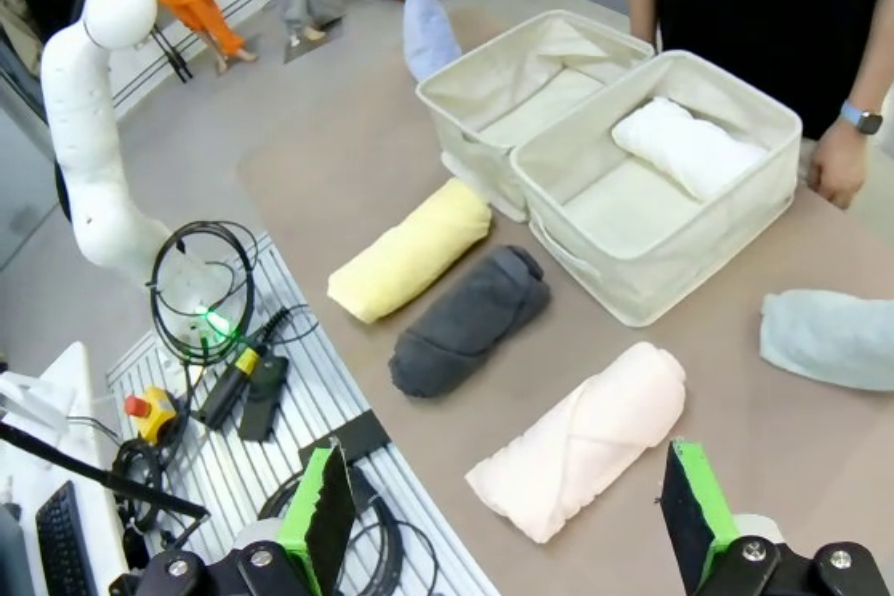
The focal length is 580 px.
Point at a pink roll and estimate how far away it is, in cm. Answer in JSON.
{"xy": [580, 439], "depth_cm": 51.4}
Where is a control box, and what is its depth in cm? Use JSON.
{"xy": [242, 372], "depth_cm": 91.8}
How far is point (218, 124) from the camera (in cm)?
293.9
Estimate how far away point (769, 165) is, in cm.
57.2
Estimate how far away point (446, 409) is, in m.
0.654
